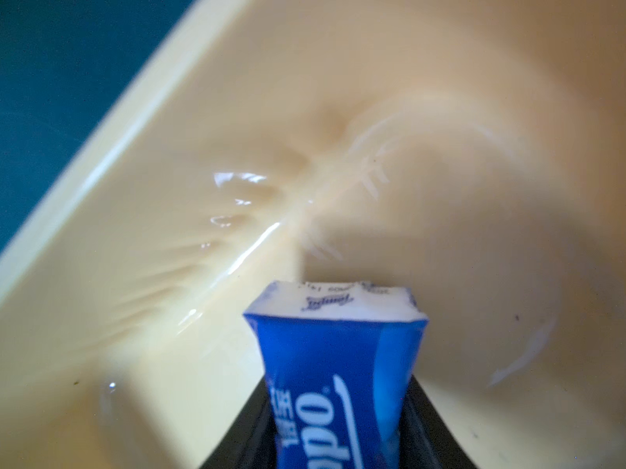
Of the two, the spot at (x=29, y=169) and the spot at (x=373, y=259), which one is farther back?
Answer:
The spot at (x=29, y=169).
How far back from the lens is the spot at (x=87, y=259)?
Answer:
Approx. 73 millimeters.
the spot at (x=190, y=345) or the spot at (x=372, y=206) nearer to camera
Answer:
The spot at (x=372, y=206).
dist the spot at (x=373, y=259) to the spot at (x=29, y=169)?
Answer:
Approx. 185 millimeters.
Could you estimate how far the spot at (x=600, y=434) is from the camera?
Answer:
Approx. 85 millimeters.
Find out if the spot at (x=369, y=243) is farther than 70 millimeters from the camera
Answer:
Yes.
